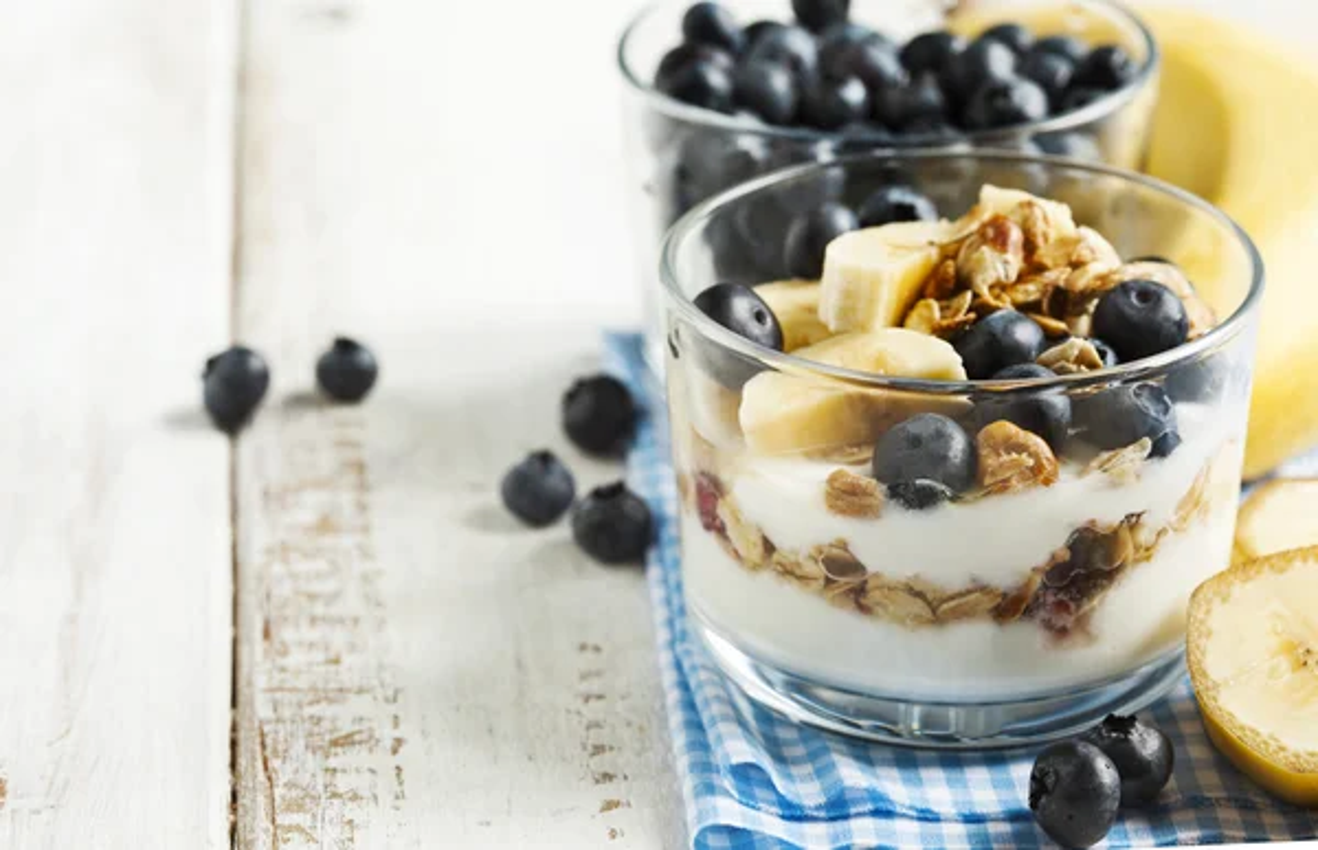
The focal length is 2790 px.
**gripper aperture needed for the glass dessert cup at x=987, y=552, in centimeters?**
9.1 centimeters

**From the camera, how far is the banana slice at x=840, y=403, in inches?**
16.3 inches

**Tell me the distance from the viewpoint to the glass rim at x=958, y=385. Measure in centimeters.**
40.3 centimeters

